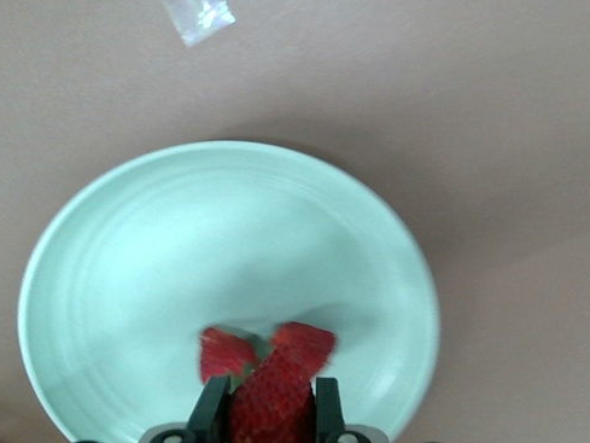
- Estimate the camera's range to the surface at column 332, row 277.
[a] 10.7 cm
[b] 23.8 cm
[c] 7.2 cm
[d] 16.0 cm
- b
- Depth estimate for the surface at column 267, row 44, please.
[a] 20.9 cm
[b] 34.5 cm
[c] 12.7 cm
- a
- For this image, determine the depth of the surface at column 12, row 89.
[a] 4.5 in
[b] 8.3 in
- b
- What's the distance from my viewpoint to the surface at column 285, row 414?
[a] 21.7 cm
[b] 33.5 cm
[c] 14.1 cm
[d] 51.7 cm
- c
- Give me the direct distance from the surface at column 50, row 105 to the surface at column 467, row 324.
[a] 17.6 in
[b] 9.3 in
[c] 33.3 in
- b
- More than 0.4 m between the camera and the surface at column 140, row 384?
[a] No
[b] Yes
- a
